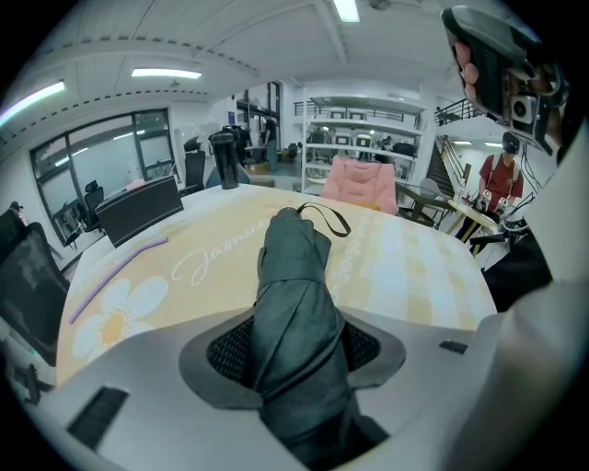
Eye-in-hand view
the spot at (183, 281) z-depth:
137 mm
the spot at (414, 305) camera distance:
109 mm
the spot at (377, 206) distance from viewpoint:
1033 mm
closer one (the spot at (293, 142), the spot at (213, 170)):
the spot at (213, 170)
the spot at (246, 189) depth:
450 mm
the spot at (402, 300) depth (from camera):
117 mm
